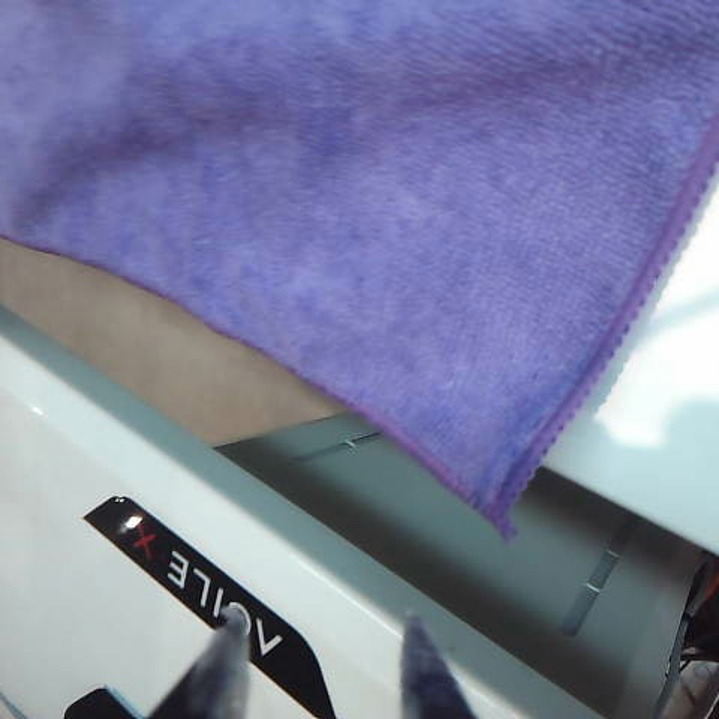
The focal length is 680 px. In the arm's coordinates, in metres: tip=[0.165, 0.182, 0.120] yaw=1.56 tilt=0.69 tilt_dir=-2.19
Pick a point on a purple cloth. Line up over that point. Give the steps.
Purple cloth: at (429, 201)
Where the gripper would land: (567, 458)
Error right in the picture ≈ -0.041 m
Error up in the picture ≈ 0.063 m
Picture right, in the arm's axes = (cos(yaw), sin(yaw)) = (cos(1.56), sin(1.56)) = (0.011, 1.000)
Picture up, in the arm's axes = (-sin(yaw), cos(yaw)) = (-1.000, 0.011)
Move = error right × picture right + error up × picture up = -0.041 × (0.011, 1.000) + 0.063 × (-1.000, 0.011) = (-0.063, -0.040) m
New position = tip + move = (0.165, 0.182) + (-0.063, -0.040) = (0.102, 0.142) m
Length of the move = √((-0.063)² + (-0.040)²) = 0.075 m
Lined up to begin with (within 0.02 m)? 0.075 ≥ 0.02, so no
